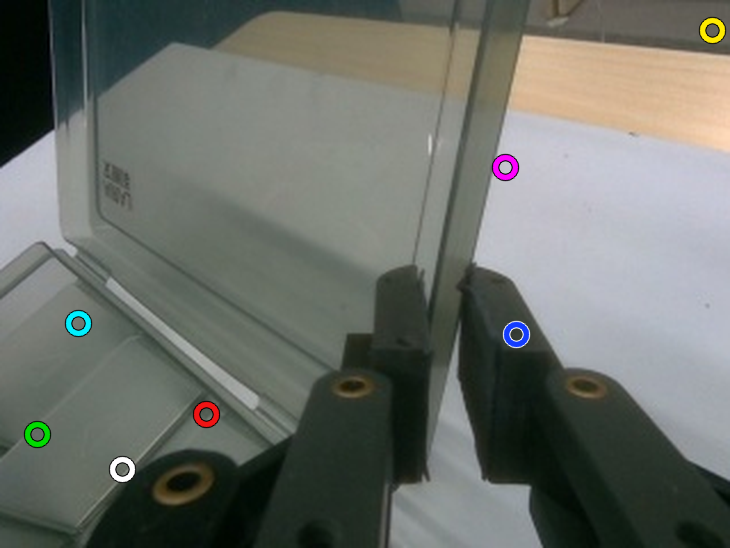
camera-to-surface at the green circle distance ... 151 mm
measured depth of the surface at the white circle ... 174 mm
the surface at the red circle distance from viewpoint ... 185 mm
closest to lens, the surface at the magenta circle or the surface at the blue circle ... The surface at the blue circle
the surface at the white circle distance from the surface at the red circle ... 32 mm
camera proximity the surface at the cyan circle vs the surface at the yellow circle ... The surface at the cyan circle
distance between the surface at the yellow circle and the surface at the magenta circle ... 1436 mm
